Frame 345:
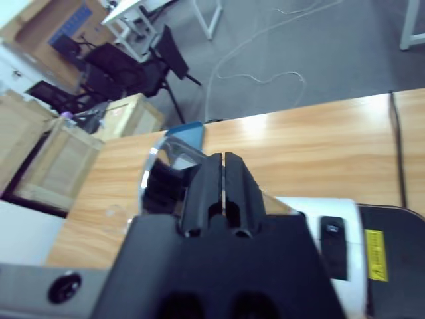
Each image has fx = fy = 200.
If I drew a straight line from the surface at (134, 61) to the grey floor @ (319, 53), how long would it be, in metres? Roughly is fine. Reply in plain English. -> As the crow flies, the surface at (134, 61) to the grey floor @ (319, 53) is 1.6 meters.
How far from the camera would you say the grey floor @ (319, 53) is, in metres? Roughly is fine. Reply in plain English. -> The distance between the lens and the grey floor @ (319, 53) is 1.6 meters.
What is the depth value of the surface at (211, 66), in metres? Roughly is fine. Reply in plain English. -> The camera is separated from the surface at (211, 66) by 2.3 meters.
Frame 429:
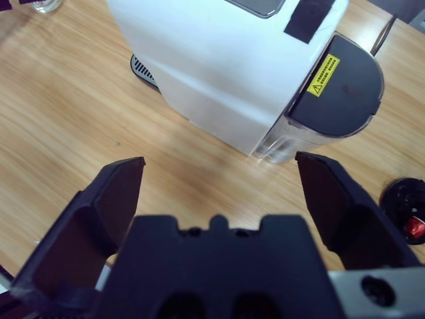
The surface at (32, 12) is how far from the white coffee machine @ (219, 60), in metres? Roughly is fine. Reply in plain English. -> From the white coffee machine @ (219, 60) to the surface at (32, 12) it is 0.5 meters.
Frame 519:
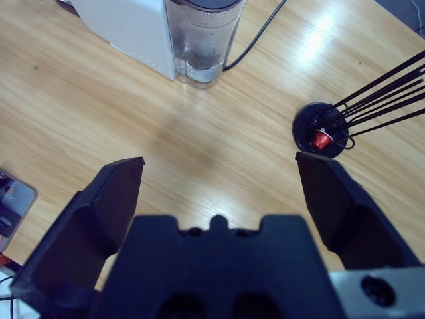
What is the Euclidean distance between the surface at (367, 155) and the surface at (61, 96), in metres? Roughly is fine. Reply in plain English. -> Measured point to point, the surface at (367, 155) and the surface at (61, 96) are 0.6 meters apart.
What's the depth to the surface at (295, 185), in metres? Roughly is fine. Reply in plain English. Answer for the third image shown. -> From the lens, the surface at (295, 185) is about 0.4 meters away.
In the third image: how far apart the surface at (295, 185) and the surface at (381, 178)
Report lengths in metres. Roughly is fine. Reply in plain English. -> The surface at (295, 185) and the surface at (381, 178) are 0.2 meters apart.
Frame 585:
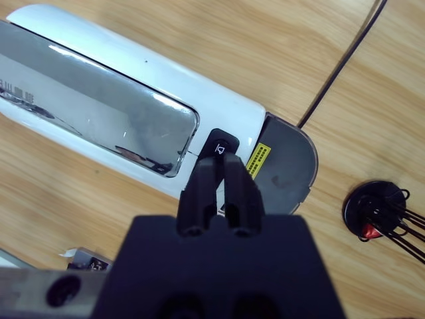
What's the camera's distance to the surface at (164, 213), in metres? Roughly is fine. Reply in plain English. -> The surface at (164, 213) lies at roughly 0.4 meters from the camera.
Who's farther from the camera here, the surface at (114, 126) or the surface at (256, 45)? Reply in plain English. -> Of the two, the surface at (114, 126) and the surface at (256, 45), the farther is the surface at (256, 45).
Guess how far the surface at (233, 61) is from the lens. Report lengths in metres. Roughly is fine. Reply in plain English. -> The image puts the surface at (233, 61) at a depth of 0.3 meters.
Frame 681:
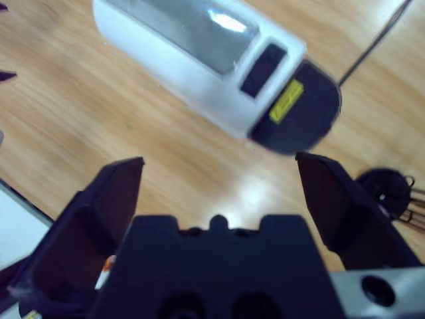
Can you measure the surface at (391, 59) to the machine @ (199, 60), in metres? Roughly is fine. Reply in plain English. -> The vector from the surface at (391, 59) to the machine @ (199, 60) has a length of 0.4 meters.
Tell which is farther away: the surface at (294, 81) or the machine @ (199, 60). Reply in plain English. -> Ranking the surface at (294, 81) and the machine @ (199, 60) by depth, the farther comes out as the surface at (294, 81).
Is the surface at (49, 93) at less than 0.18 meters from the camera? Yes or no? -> No
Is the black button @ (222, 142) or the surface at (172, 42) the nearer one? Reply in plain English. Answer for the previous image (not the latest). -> Between the black button @ (222, 142) and the surface at (172, 42), the lens is nearest to the black button @ (222, 142).
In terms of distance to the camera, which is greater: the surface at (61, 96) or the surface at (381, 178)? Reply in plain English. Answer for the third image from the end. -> Seen from the camera, of the surface at (61, 96) and the surface at (381, 178) the further one is the surface at (381, 178).
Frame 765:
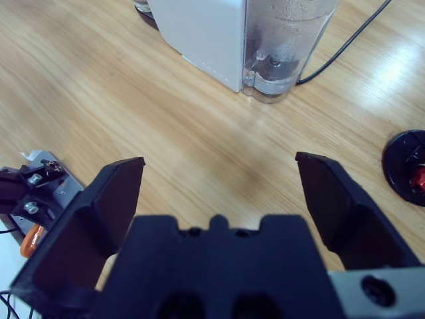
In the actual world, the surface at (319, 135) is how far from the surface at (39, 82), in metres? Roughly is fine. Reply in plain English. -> The surface at (39, 82) lies at a distance from the surface at (319, 135) of about 0.5 meters.
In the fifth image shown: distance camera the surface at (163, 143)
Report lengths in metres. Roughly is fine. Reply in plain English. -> The depth of the surface at (163, 143) is 0.4 meters.
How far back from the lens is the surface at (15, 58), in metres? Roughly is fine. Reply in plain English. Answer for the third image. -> The surface at (15, 58) sits 0.3 meters from the camera.
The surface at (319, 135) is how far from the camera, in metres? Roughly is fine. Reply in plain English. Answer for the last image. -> The image puts the surface at (319, 135) at a depth of 0.3 meters.
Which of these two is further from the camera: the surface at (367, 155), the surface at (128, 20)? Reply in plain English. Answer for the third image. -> Of the two, the surface at (367, 155) and the surface at (128, 20), the farther is the surface at (367, 155).
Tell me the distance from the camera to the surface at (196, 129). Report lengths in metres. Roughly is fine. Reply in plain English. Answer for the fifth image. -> The surface at (196, 129) has a depth from the camera of 0.4 meters.
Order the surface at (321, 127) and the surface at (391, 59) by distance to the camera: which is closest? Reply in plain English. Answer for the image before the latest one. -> Measured from the camera, the closer of the surface at (321, 127) and the surface at (391, 59) is the surface at (321, 127).
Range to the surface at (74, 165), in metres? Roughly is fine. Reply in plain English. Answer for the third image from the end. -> The distance from the camera to the surface at (74, 165) is 0.4 meters.
